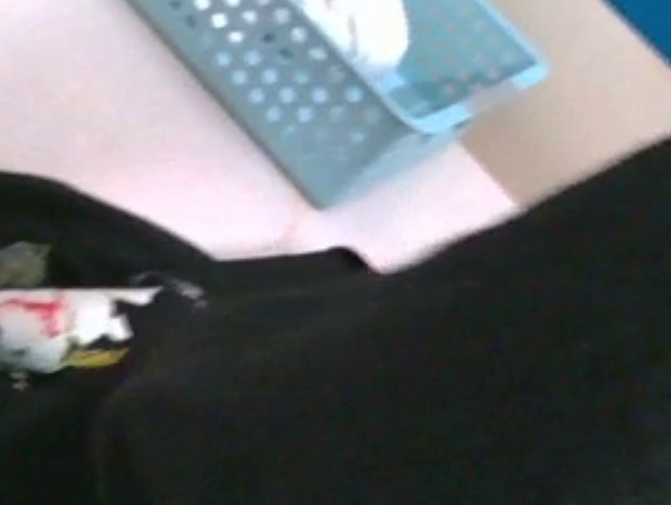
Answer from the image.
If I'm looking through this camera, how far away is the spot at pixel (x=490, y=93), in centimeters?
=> 60.1 centimeters.
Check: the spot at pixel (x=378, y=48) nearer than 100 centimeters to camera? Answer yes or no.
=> Yes.
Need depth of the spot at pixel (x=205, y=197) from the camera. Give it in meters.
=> 0.512 meters.
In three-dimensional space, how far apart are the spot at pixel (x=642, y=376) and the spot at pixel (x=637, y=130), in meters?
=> 0.683 meters.
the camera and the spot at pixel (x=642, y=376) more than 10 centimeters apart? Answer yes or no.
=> No.
